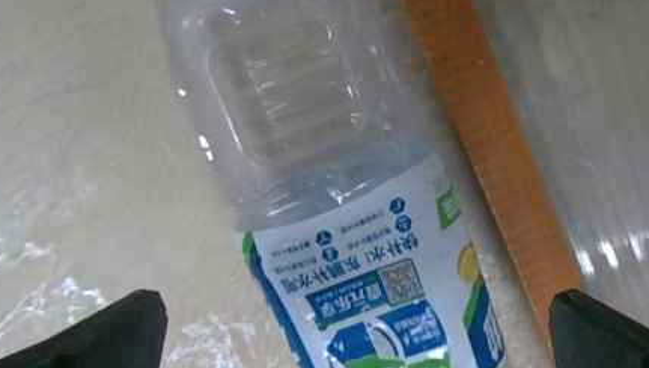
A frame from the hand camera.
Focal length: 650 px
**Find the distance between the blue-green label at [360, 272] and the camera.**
Approximately 0.178 m

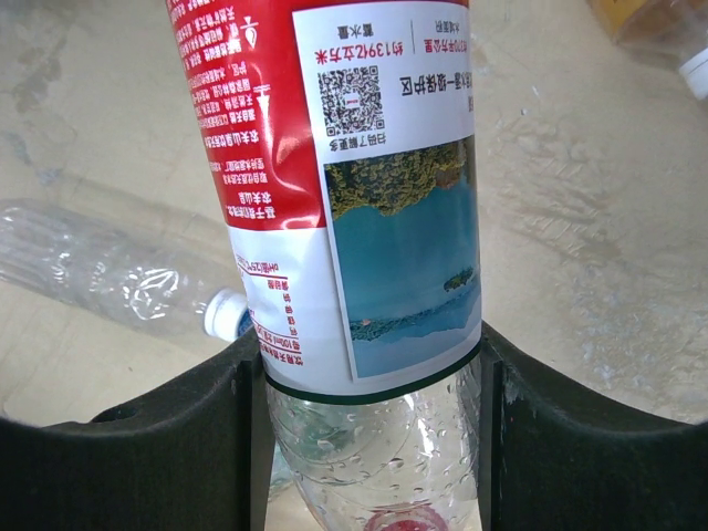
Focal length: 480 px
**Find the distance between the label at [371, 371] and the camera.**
Approximately 0.095 m

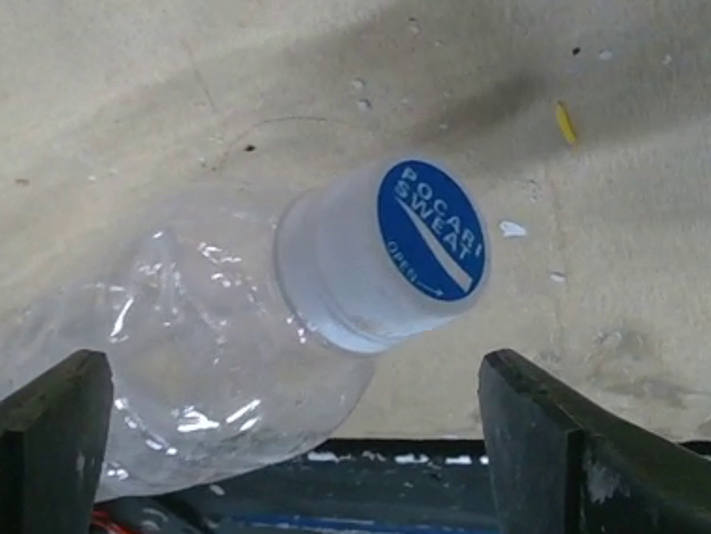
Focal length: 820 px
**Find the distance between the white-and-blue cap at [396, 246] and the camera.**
Approximately 0.127 m

